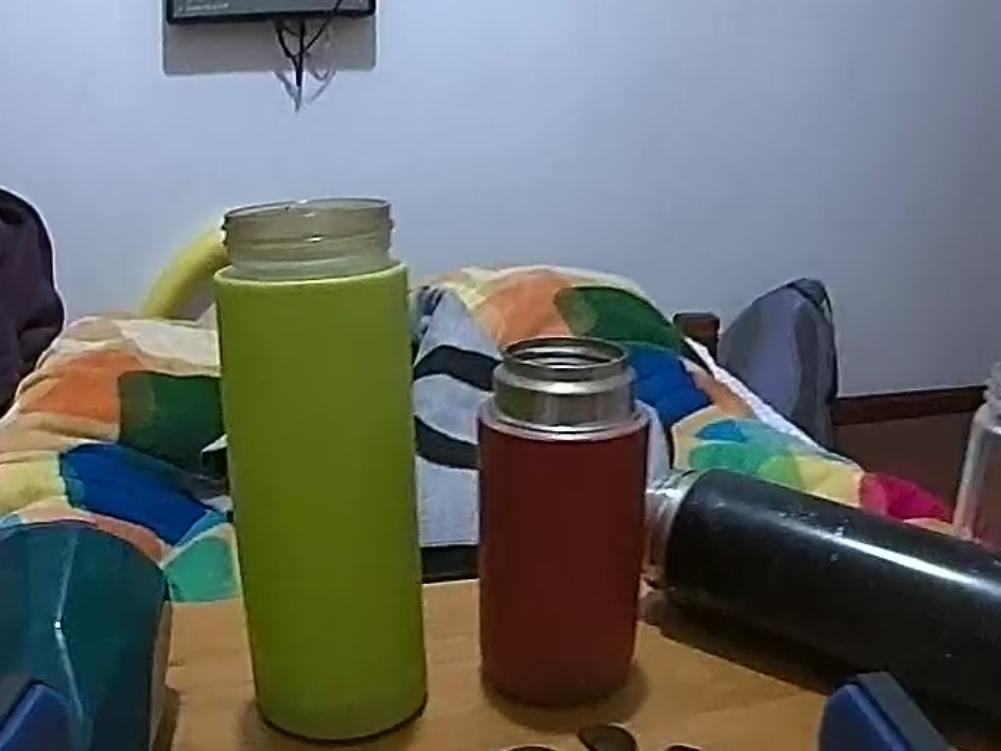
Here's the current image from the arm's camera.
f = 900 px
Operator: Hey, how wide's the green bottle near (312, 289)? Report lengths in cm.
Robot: Approximately 6.0 centimetres.
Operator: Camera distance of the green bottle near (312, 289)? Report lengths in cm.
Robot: 25.7 centimetres, roughly.
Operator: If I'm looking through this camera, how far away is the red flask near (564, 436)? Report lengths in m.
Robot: The depth is 0.287 metres.
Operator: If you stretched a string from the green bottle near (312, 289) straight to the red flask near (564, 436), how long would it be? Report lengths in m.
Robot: Around 0.093 metres, point to point.
